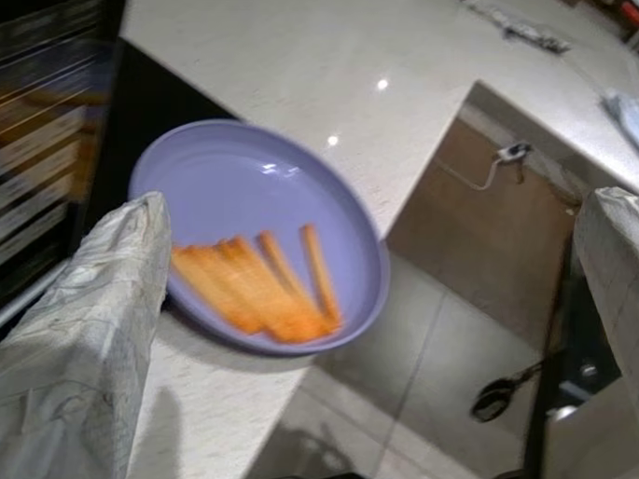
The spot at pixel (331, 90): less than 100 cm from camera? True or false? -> true
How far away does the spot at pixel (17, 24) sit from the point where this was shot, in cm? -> 18.6 cm
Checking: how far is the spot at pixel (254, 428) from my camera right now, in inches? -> 14.3 in
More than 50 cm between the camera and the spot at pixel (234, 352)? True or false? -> false
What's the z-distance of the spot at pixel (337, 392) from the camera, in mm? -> 1365 mm
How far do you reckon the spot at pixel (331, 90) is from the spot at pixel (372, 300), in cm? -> 26.2 cm
